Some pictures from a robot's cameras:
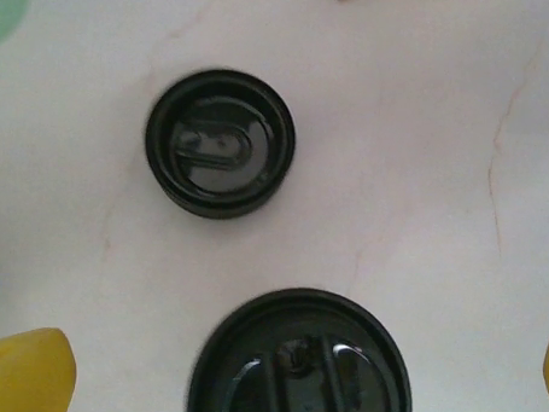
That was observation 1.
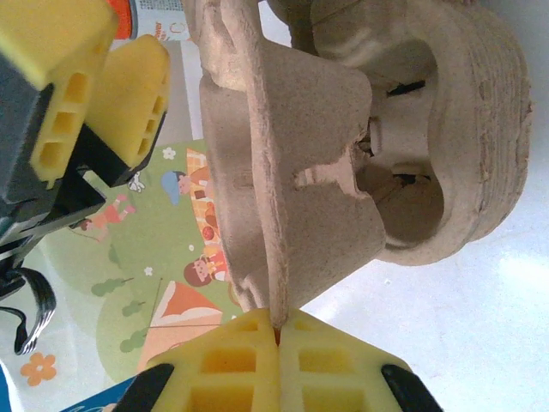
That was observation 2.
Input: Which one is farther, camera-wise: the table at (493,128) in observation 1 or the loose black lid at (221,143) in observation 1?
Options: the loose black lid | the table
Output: the table
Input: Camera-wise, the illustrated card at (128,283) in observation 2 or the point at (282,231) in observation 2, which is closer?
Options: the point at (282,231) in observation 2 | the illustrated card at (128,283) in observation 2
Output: the point at (282,231) in observation 2
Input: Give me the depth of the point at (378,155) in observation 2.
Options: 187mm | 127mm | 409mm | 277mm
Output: 187mm
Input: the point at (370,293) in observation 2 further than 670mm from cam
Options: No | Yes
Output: No
